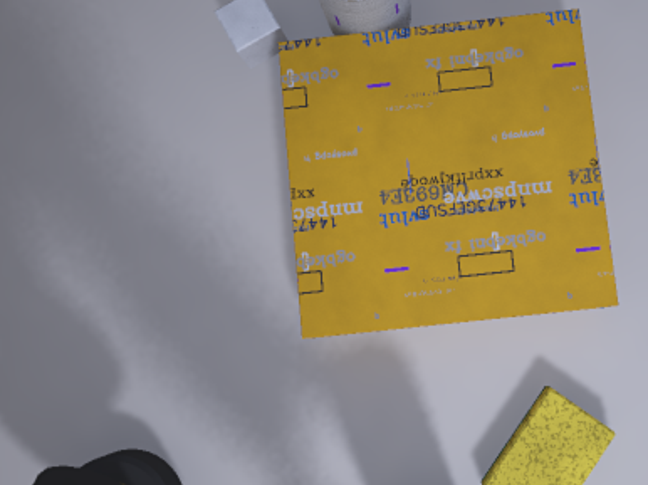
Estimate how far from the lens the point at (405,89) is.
Maybe 55.8 centimetres.
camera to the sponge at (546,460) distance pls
About 52.7 centimetres from the camera.
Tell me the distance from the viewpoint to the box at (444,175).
54.4 centimetres, roughly.
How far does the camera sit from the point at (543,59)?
Close to 54.0 centimetres.
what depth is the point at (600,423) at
Looks like 52.3 centimetres.
